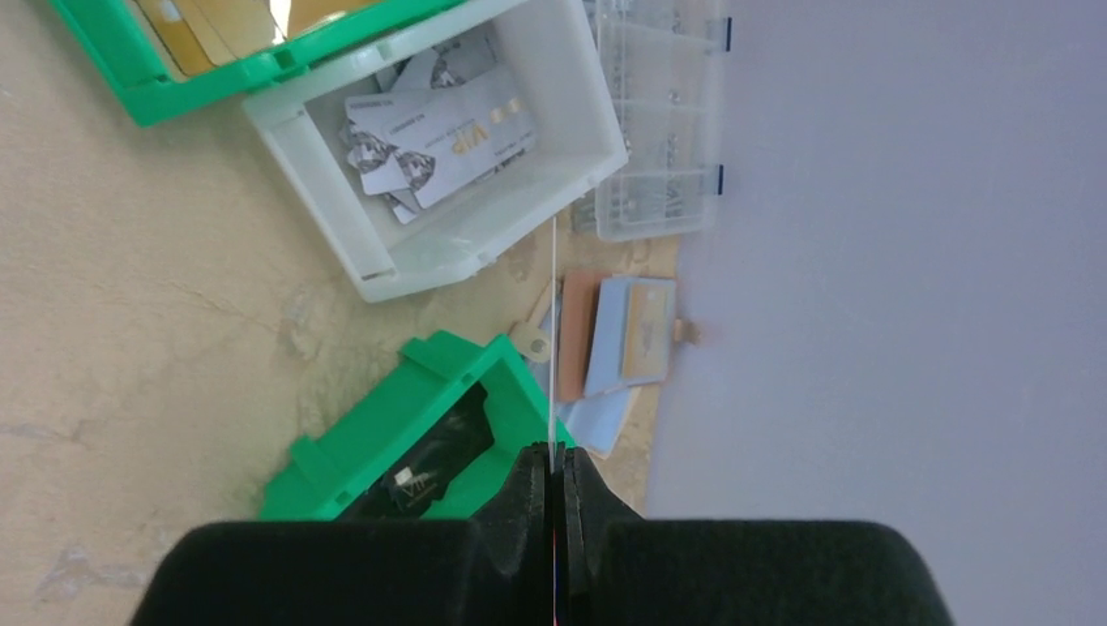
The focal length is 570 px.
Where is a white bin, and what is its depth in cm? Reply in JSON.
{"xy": [401, 260], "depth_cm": 33.1}
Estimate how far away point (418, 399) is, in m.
0.333
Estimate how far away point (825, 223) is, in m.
0.439
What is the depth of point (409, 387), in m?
0.349
